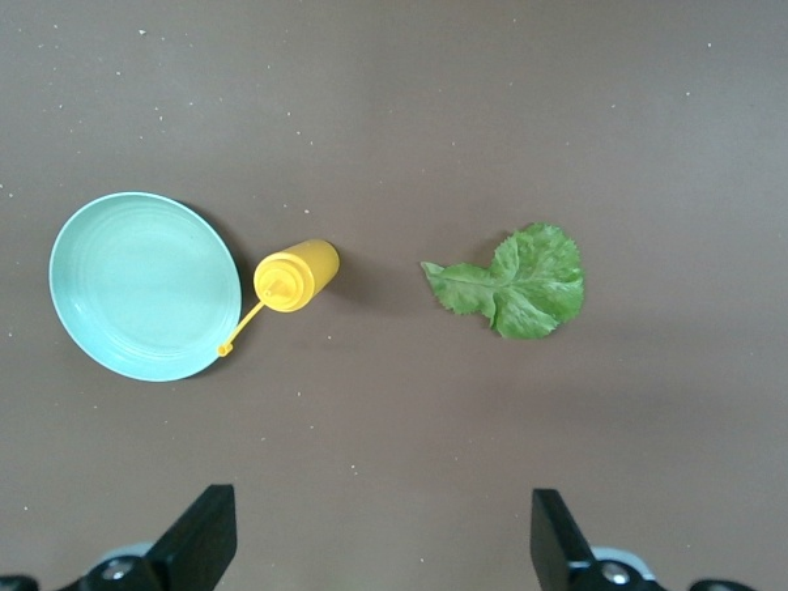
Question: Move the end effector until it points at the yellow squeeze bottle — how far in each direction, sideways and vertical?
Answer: 0.086 metres left, then 0.064 metres up.

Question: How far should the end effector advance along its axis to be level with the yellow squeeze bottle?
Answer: 0.232 metres.

